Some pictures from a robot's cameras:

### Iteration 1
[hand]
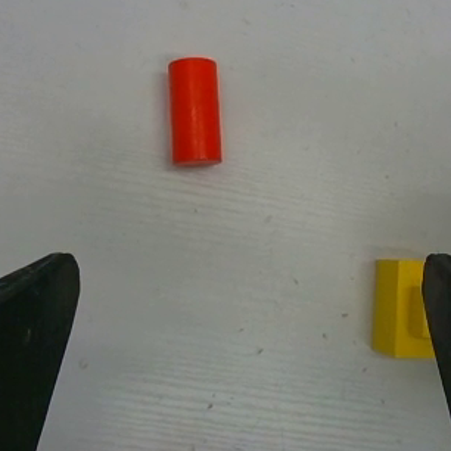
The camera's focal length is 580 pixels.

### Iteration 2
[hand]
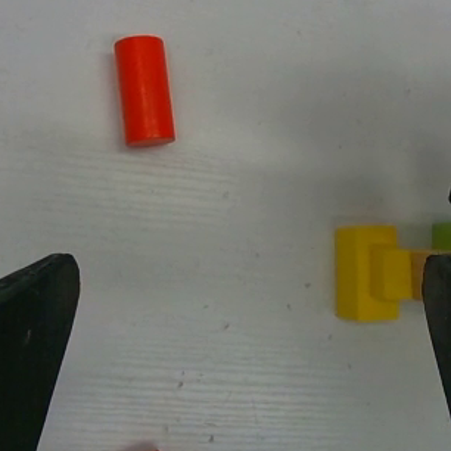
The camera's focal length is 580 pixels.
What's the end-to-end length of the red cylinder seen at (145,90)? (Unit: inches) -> roughly 2.0 inches
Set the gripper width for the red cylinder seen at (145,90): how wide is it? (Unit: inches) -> roughly 1.0 inches
